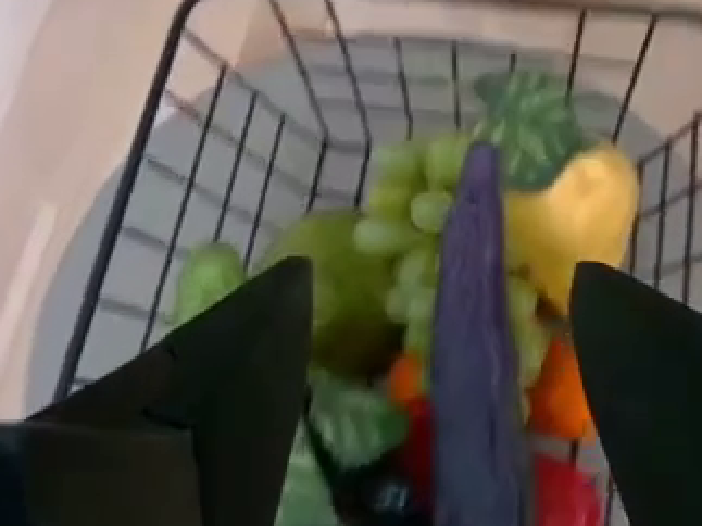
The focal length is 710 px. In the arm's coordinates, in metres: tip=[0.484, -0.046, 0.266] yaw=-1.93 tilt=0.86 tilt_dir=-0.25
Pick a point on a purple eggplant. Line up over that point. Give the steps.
Purple eggplant: pixel (483, 503)
Going straight down, the gripper lands at: (468, 445)
Gap right in the picture ≈ 0.004 m
Gap up in the picture ≈ -0.019 m
Picture right, in the arm's axes = (cos(yaw), sin(yaw)) = (cos(-1.93), sin(-1.93)) = (-0.352, -0.936)
Picture up, in the arm's axes = (-sin(yaw), cos(yaw)) = (0.936, -0.352)
Move = gap right × picture right + gap up × picture up = 0.004 × (-0.352, -0.936) + (-0.019) × (0.936, -0.352) = (-0.019, 0.003) m
Goal = tip + move = (0.484, -0.046) + (-0.019, 0.003) = (0.465, -0.043) m
Distance to move = √((-0.019)² + 0.003²) = 0.019 m
Lined up before the move (within 0.02 m)? 0.019 < 0.02, so yes
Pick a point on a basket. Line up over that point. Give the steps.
Basket: pixel (259, 127)
Going straight down, the gripper lands at: (468, 445)
Gap right in the picture ≈ -0.118 m
Gap up in the picture ≈ 0.199 m
Picture right, in the arm's axes = (cos(yaw), sin(yaw)) = (cos(-1.93), sin(-1.93)) = (-0.352, -0.936)
Picture up, in the arm's axes = (-sin(yaw), cos(yaw)) = (0.936, -0.352)
Move = gap right × picture right + gap up × picture up = -0.118 × (-0.352, -0.936) + 0.199 × (0.936, -0.352) = (0.228, 0.040) m
Goal = tip + move = (0.484, -0.046) + (0.228, 0.040) = (0.712, -0.006) m
Distance to move = √(0.228² + 0.040²) = 0.231 m
Lined up before the move (within 0.02 m)? 0.231 ≥ 0.02, so no
